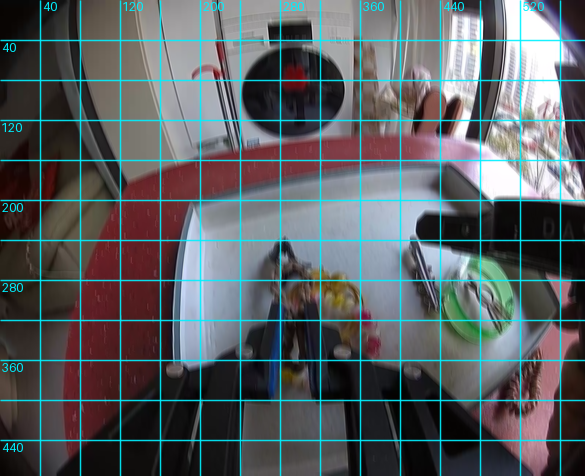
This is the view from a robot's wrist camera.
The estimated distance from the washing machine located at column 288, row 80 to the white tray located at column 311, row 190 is 97.0 centimeters.
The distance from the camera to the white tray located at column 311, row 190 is 20.7 centimeters.
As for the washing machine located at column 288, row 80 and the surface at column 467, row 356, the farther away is the washing machine located at column 288, row 80.
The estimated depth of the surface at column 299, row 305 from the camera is 13.0 centimeters.
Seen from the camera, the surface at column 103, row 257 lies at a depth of 20.7 centimeters.
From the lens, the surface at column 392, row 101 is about 75.4 centimeters away.
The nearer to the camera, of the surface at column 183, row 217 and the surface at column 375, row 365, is the surface at column 375, row 365.
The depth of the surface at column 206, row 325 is 14.9 centimeters.
